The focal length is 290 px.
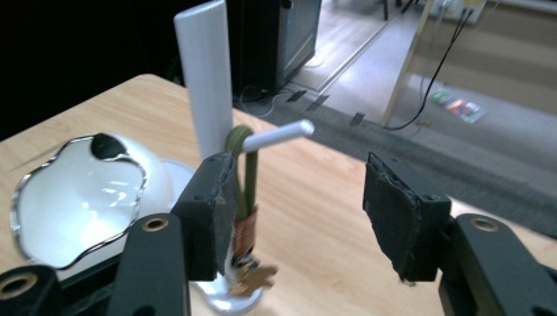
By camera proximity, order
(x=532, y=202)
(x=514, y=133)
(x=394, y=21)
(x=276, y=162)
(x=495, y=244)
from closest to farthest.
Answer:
(x=495, y=244)
(x=276, y=162)
(x=532, y=202)
(x=514, y=133)
(x=394, y=21)

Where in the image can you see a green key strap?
[250, 174]

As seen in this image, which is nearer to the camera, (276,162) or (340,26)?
(276,162)

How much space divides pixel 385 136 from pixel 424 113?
1.186 feet

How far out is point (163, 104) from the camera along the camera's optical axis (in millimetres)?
500

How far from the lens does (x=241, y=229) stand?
186mm

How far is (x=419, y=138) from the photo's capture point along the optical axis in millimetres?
1479

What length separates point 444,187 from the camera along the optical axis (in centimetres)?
125.4

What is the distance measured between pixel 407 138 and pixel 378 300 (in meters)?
1.346

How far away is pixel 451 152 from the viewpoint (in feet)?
4.665

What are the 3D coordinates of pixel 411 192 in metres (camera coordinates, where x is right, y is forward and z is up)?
(0.036, 0.076, -0.009)

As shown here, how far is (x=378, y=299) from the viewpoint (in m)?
0.283

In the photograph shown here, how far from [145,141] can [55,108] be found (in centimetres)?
81.9

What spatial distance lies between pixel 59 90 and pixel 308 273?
110.2cm

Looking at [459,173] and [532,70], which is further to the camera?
[459,173]

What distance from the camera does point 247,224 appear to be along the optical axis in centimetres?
18.5

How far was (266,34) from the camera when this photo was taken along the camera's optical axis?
54.57 inches

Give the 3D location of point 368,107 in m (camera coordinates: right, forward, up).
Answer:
(0.531, 1.657, 0.298)
